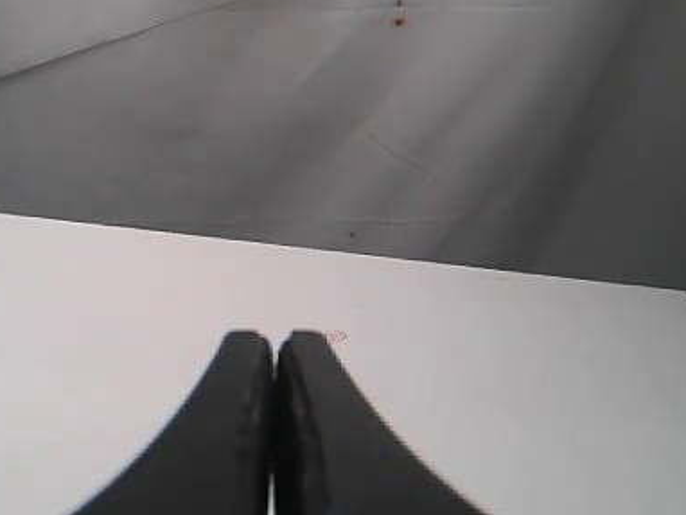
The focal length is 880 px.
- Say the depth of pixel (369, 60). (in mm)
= 892
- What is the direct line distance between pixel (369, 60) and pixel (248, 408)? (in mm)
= 827
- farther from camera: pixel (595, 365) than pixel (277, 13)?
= no
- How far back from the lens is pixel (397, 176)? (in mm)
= 954
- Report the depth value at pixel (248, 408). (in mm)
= 94
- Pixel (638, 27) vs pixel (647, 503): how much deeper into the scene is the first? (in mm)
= 406
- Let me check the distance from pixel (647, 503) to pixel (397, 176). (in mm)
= 525
